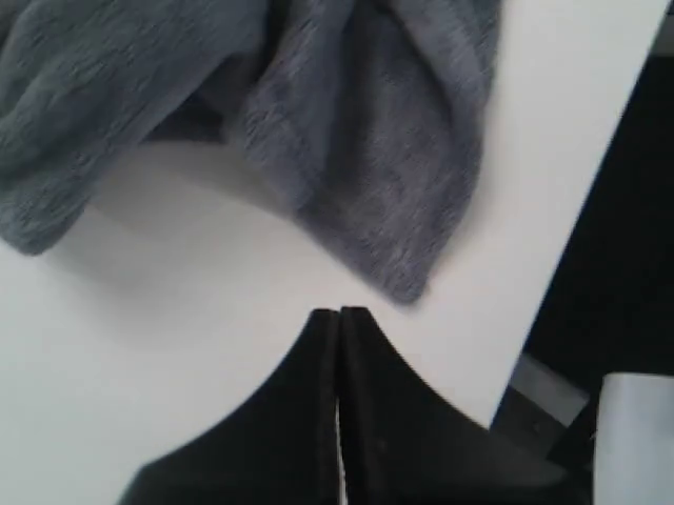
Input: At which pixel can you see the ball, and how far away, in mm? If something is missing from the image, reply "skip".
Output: skip
Input: Does this frame include the towel?
Output: Yes.
